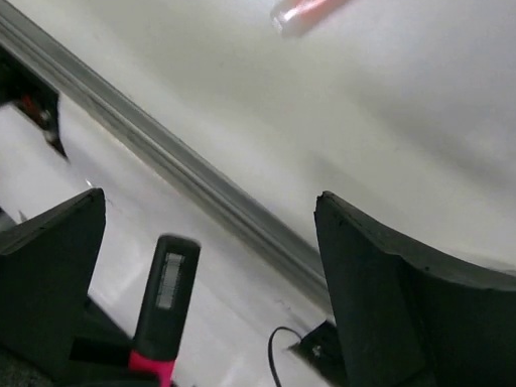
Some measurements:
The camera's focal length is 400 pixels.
**gap between jaw tips and the pink-capped black marker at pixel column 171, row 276 in cm?**
~8.7 centimeters

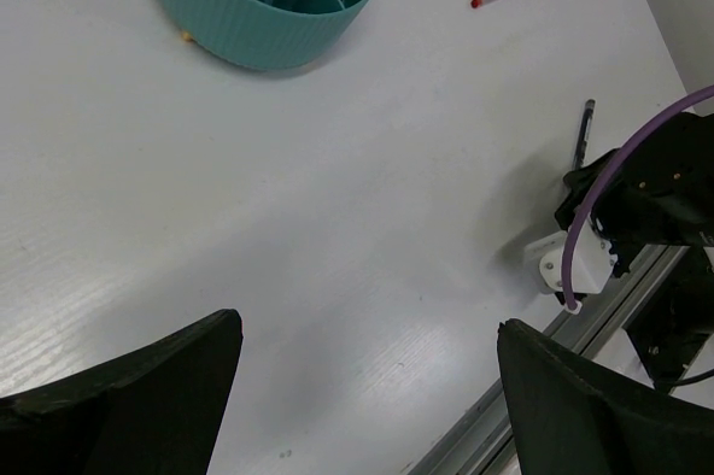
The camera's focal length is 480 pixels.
**gap between jaw tips and the organizer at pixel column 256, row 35 in cm?**
~23.4 centimeters

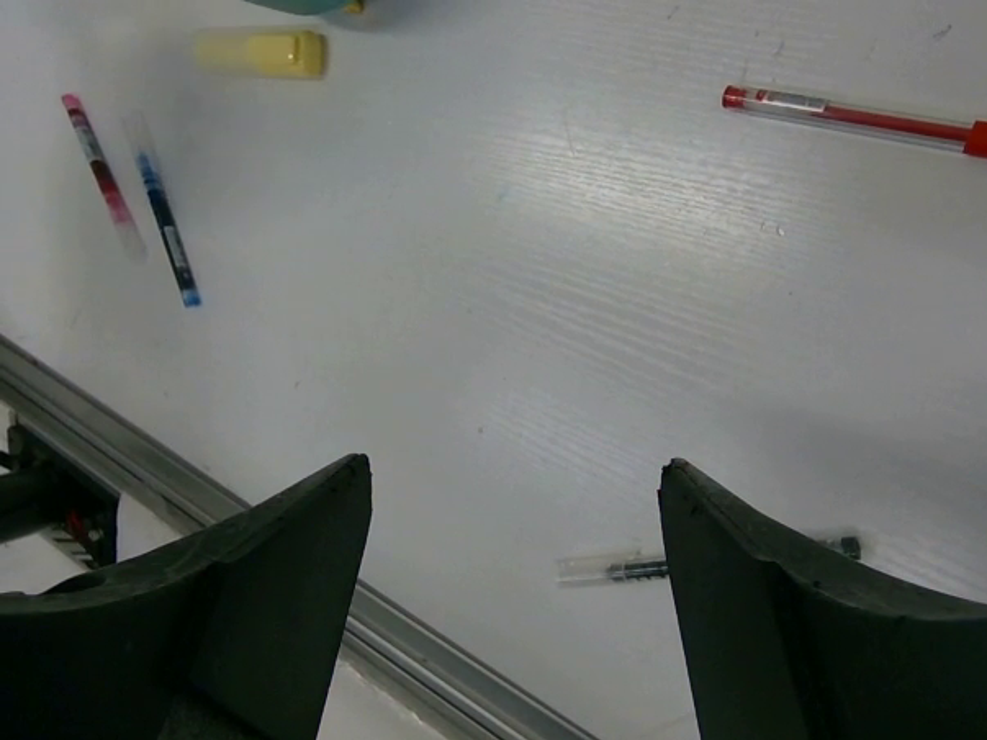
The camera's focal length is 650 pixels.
**gap between jaw tips and the yellow marker at pixel column 279, row 53 in cm?**
~31.9 centimeters

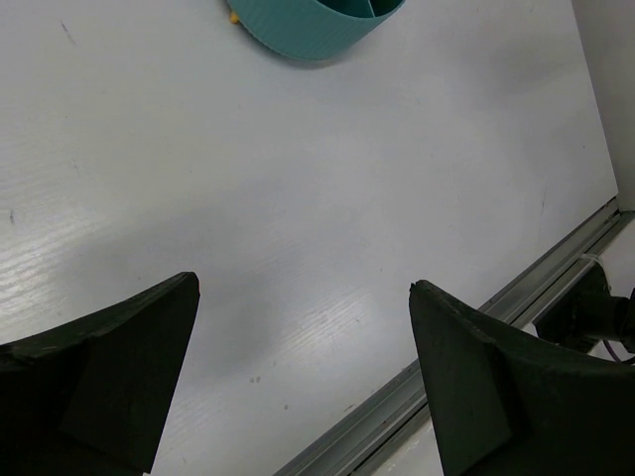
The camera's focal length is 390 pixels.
**gap between jaw tips and the teal organizer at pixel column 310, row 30 in cm?**
~23.0 centimeters

